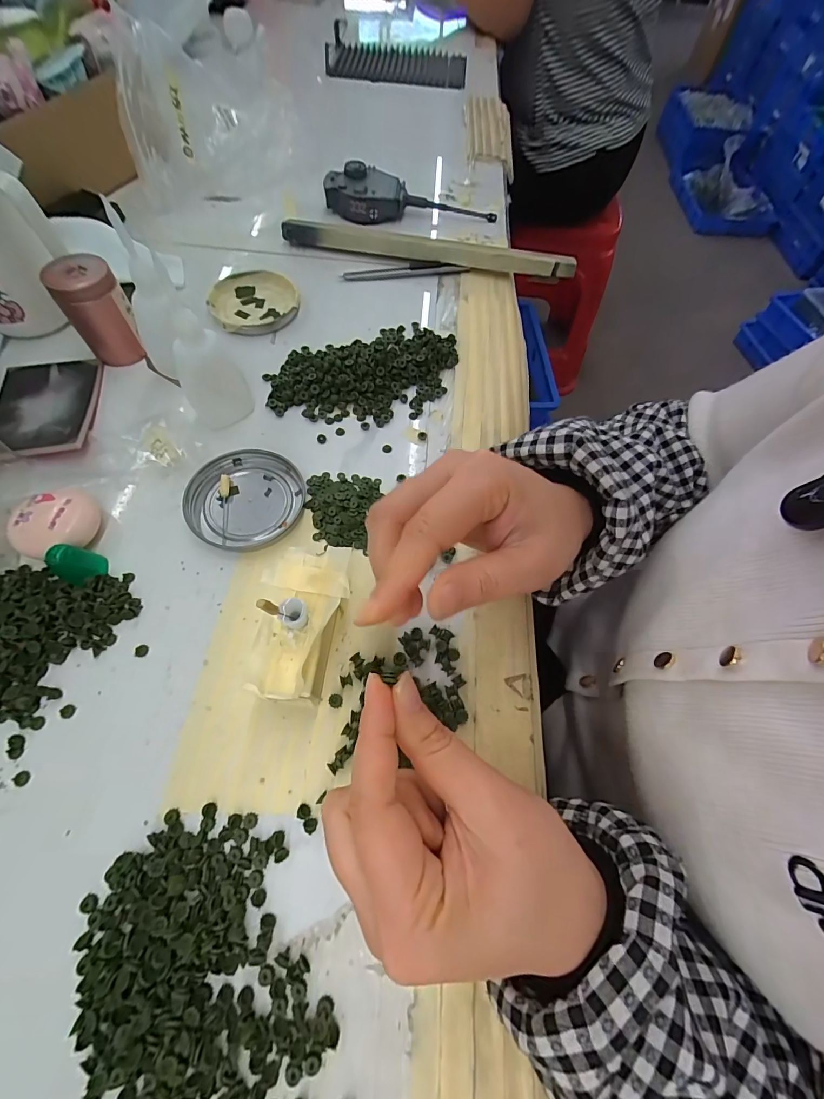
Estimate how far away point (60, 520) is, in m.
0.251
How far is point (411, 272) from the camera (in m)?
0.414
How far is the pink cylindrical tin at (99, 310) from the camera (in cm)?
32.2
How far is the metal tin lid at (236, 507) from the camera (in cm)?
29.0
